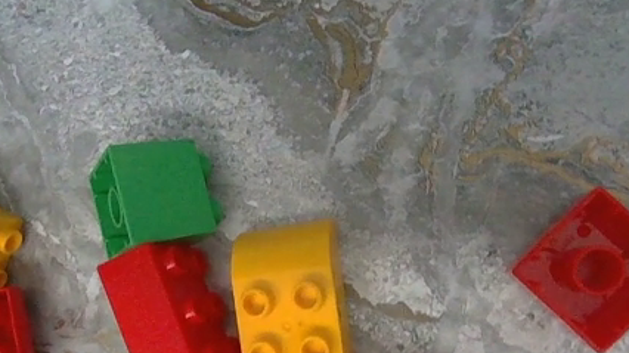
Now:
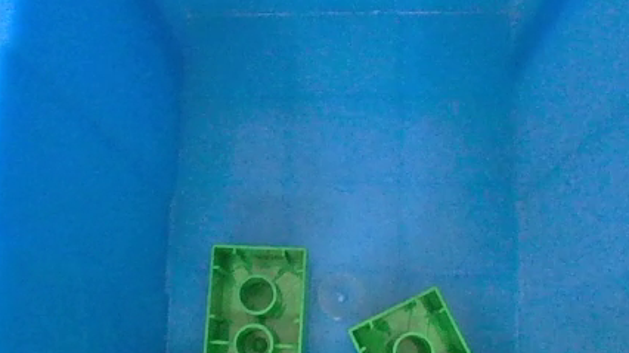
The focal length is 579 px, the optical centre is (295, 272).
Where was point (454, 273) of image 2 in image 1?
out of view
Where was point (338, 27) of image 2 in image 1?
out of view
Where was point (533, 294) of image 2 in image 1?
out of view
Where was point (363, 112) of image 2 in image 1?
out of view
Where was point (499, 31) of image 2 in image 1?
out of view
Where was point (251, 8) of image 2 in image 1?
out of view
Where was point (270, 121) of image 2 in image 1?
out of view
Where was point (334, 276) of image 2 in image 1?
out of view
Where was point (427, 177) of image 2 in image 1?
out of view
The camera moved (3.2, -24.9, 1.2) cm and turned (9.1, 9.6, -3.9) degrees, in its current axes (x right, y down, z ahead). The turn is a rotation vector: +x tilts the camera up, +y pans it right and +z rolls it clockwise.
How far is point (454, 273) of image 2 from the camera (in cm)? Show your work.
Match in image 1: out of view, so can't triangulate
Depth by eye ≈ 20.5 cm
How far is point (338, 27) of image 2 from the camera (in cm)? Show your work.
Match in image 1: out of view, so can't triangulate
Depth by eye ≈ 21.9 cm
